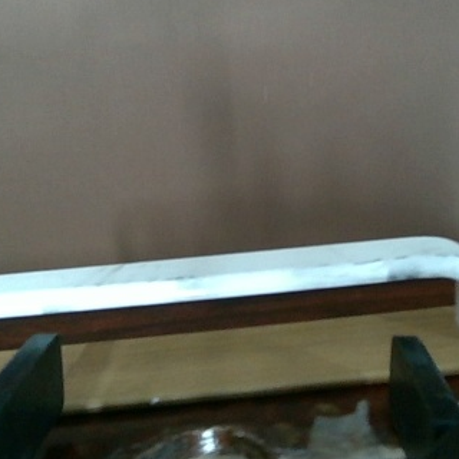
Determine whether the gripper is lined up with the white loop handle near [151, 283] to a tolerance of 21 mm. No
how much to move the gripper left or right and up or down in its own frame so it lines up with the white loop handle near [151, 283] Left: 2.3 cm; up: 2.3 cm.
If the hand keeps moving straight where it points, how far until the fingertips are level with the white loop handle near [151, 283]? Approx. 0.9 cm.
